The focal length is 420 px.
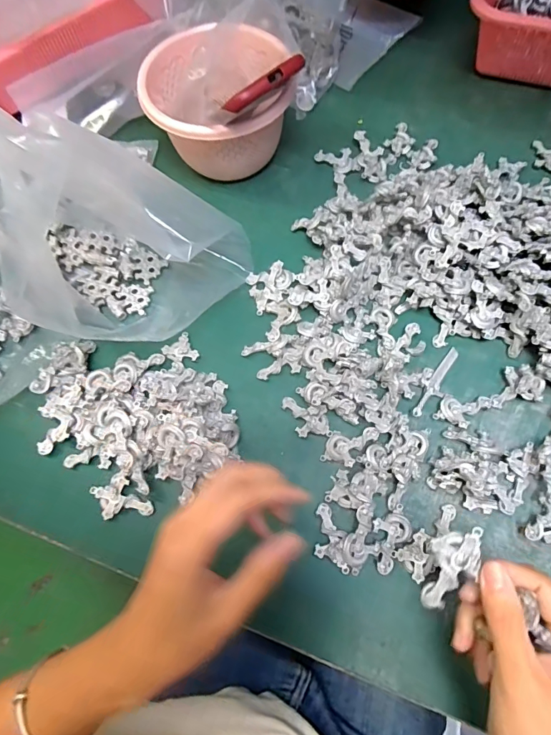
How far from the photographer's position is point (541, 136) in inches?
18.62

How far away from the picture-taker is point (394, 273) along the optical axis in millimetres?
408

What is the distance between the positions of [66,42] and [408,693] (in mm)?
687

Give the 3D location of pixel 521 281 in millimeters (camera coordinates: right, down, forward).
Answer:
(213, -74, 358)

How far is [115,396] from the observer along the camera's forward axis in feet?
1.157

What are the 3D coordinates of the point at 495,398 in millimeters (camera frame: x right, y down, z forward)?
(191, 27, 358)

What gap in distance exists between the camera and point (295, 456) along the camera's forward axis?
35.8cm

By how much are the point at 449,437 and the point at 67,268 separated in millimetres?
396

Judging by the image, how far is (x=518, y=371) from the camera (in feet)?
1.170

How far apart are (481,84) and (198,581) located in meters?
0.607

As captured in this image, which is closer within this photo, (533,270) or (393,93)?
(533,270)

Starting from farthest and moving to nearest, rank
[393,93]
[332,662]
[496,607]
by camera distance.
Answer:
[393,93] → [332,662] → [496,607]

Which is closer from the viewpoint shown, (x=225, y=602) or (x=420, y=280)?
(x=225, y=602)

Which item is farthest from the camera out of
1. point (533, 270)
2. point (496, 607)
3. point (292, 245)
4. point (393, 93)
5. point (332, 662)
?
point (393, 93)

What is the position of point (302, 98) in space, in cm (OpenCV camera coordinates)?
(3.2, -31.7, 50.4)

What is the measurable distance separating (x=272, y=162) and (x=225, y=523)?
41.1cm

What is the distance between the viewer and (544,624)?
21.3cm

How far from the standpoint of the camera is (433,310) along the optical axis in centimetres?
39.4

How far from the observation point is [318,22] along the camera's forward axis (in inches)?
19.97

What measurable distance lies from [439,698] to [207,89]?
22.59 inches

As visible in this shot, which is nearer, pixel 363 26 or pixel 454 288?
pixel 454 288

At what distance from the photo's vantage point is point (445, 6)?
54.0 cm

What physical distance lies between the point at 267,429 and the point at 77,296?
0.222m
